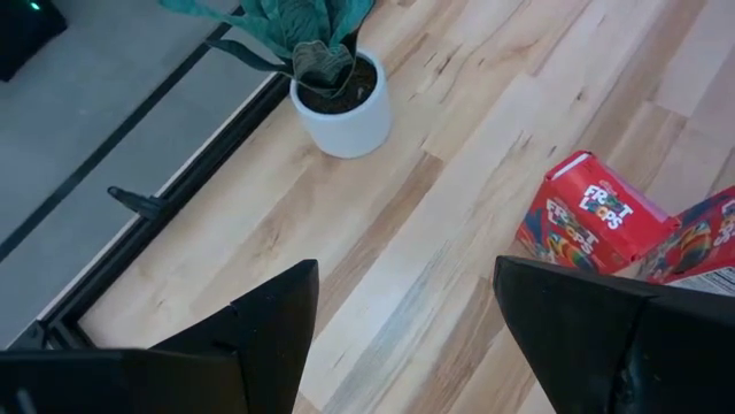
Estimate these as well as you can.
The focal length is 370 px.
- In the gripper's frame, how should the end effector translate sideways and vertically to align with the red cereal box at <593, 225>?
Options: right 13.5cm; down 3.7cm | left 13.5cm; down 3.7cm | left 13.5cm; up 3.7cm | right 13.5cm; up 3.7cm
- right 13.5cm; down 3.7cm
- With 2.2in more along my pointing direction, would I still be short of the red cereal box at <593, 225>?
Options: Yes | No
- Yes
